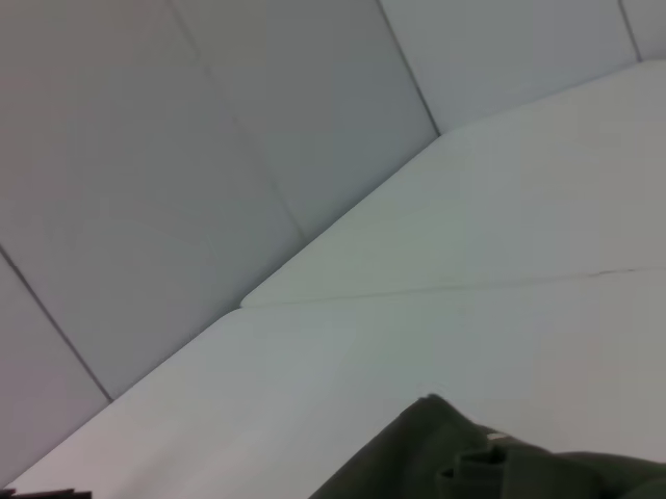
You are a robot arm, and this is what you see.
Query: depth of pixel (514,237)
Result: ~0.627m.
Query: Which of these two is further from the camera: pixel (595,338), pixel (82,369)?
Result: Pixel (82,369).
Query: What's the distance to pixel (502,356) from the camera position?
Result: ~0.449m.
